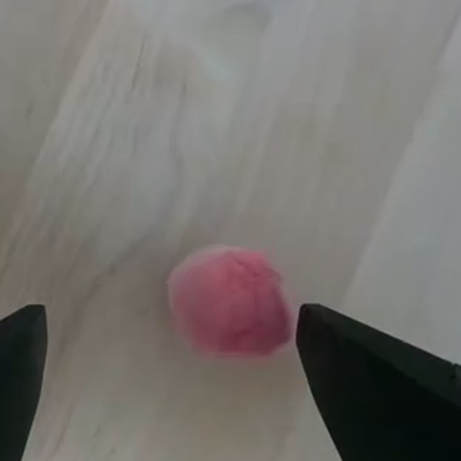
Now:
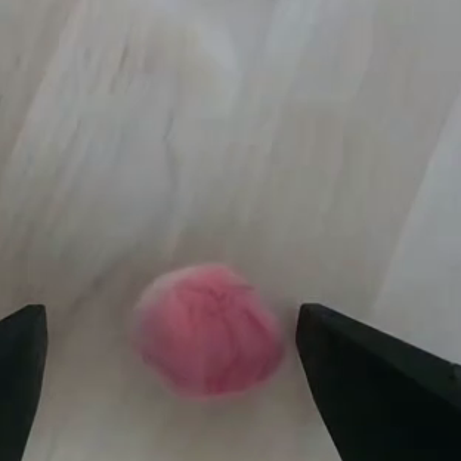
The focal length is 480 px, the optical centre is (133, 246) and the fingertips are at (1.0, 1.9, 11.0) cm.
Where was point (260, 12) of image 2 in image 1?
[253, 34]
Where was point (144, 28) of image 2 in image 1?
[154, 48]
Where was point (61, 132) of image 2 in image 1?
[82, 137]
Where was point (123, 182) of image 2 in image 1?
[137, 179]
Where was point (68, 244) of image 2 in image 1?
[89, 234]
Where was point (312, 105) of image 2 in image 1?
[297, 113]
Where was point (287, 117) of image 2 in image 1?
[275, 123]
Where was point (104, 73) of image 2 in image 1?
[119, 86]
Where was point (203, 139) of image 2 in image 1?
[205, 141]
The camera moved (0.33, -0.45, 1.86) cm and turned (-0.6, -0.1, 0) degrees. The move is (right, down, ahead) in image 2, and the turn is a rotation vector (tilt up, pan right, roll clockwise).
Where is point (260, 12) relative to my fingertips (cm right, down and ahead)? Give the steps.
In image 1: (253, 34)
Lens distortion: small
With the camera's turn undone = (253, 34) rotated by (0.6, 0.1, 0) degrees = (254, 28)
Disparity in y = 28 - 12 = 16 px
Pixels from centre = 28 - 246 = -218 px
Depth = (focal length * move down - pixels from centre * move ahead) / disparity = (480 * (-0.45) - (-218) * 1.86) / 16 = (-216 - (-405.48)) / 16 = 189.48 / 16 = 11.8 cm
Right of the camera = (x - centre x) * depth / focal length = (260 - 133) * 11.8 / 480 = 3.1 cm
Down from the camera = (y - centre y) * depth / focal length = (12 - 246) * 11.8 / 480 = -5.8 cm
Offset = (right, down, depth) - fingertips = (3.1, -5.8, 11.8) - (1.0, 1.9, 11.0) = (2.1, -7.7, 0.8) cm
Between the fingers? no
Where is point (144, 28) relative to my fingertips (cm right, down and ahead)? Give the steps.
In image 1: (154, 48)
Lens distortion: small
With the camera's turn undone = (154, 48) rotated by (0.6, 0.1, 0) degrees = (155, 42)
Disparity in y = 42 - 28 = 14 px
Pixels from centre = 42 - 246 = -204 px
Depth = (focal length * move down - pixels from centre * move ahead) / disparity = (480 * (-0.45) - (-204) * 1.86) / 14 = (-216 - (-379.44)) / 14 = 163.44 / 14 = 11.7 cm
Right of the camera = (x - centre x) * depth / focal length = (144 - 133) * 11.7 / 480 = 0.3 cm
Down from the camera = (y - centre y) * depth / focal length = (28 - 246) * 11.7 / 480 = -5.3 cm
Offset = (right, down, depth) - fingertips = (0.3, -5.3, 11.7) - (1.0, 1.9, 11.0) = (-0.7, -7.2, 0.7) cm
Between the fingers? no
